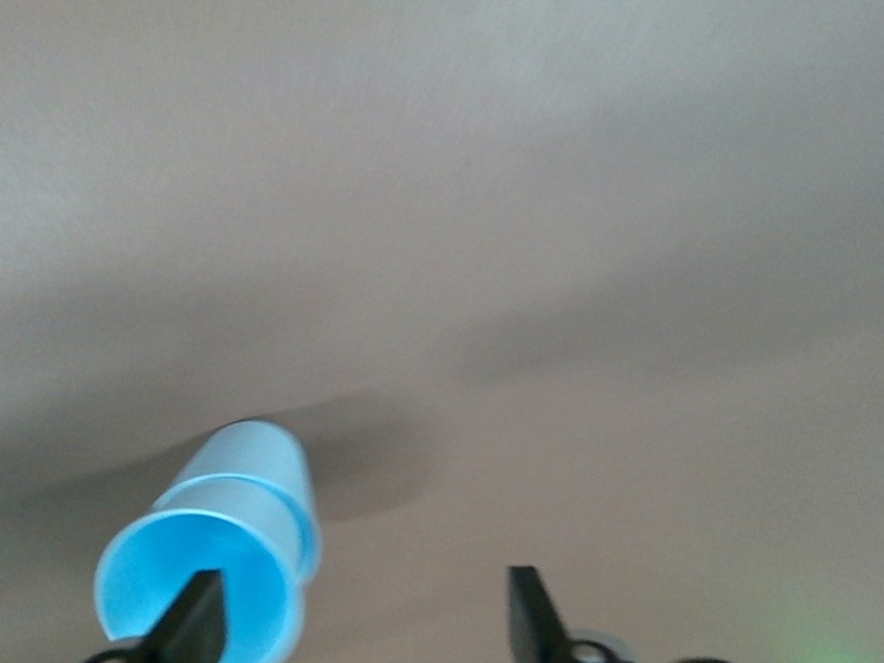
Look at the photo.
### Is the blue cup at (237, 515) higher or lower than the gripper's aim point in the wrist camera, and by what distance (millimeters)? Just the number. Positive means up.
+2

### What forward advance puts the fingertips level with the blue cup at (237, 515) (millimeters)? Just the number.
47

